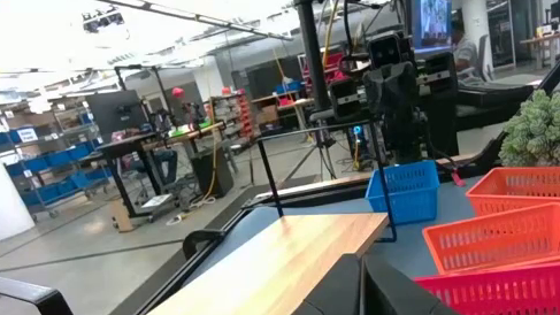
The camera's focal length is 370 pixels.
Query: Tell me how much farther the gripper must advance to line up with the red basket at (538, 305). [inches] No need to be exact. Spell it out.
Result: Eight inches.
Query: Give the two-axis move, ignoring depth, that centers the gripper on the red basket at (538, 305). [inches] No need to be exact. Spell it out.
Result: Right: seven inches, down: six inches.
